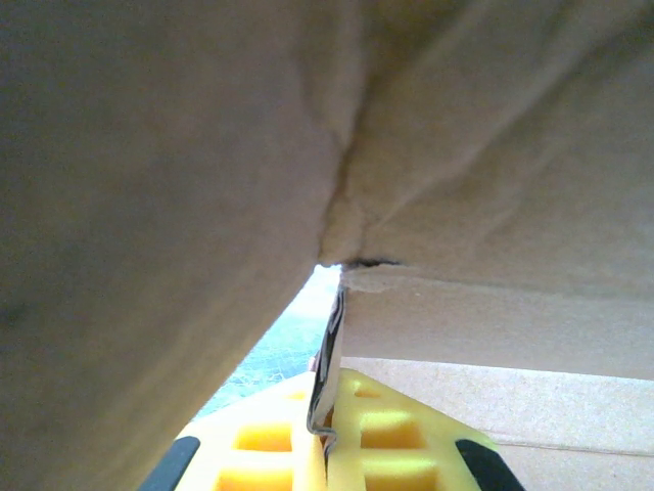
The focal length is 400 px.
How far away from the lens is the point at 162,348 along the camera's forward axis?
0.050m

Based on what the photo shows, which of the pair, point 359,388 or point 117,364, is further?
point 359,388

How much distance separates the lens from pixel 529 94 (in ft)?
0.172

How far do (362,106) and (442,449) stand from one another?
5.2 cm

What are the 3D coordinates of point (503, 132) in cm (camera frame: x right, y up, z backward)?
(2.5, 1.6, -5.5)

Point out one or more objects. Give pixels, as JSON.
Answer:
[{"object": "box", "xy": [153, 206]}]

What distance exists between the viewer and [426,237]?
6.4 centimetres

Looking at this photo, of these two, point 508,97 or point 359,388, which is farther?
point 359,388

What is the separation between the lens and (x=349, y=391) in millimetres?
82

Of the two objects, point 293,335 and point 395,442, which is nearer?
point 395,442

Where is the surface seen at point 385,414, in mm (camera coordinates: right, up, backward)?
(11, -30, -71)

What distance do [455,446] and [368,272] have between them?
30 millimetres

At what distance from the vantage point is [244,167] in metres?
0.052

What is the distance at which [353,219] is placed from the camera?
2.47 inches

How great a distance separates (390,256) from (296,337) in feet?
0.694

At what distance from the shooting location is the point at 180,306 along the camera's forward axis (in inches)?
1.99

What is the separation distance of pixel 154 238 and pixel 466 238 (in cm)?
4.6

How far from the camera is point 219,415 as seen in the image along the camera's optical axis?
7.1cm
